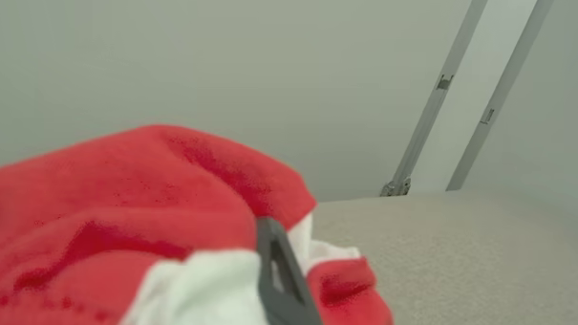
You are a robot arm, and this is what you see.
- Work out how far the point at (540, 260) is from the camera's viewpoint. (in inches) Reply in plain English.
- From the lens, the point at (540, 260) is about 22.4 inches away.
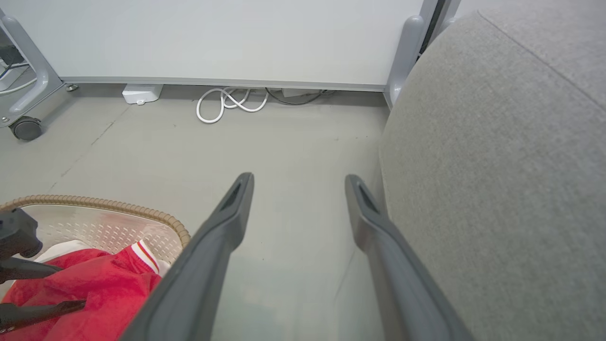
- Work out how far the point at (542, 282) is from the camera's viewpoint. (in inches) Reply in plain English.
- From the lens, the point at (542, 282) is about 4.0 inches away.
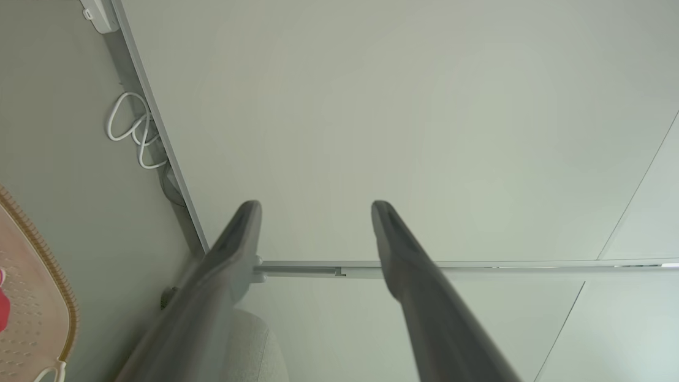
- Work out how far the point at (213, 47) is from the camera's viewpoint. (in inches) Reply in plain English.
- From the lens, the point at (213, 47) is about 24.1 inches away.
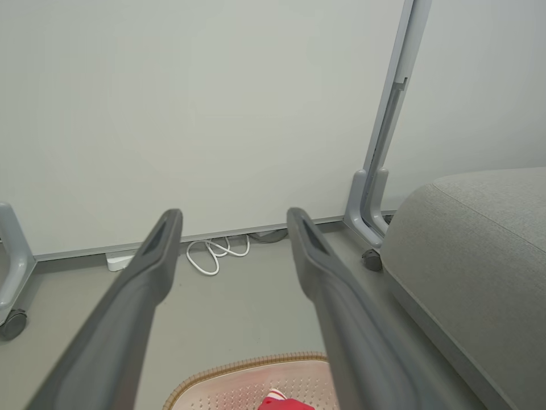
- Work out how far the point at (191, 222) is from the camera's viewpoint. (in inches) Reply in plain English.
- From the lens, the point at (191, 222) is about 30.1 inches away.
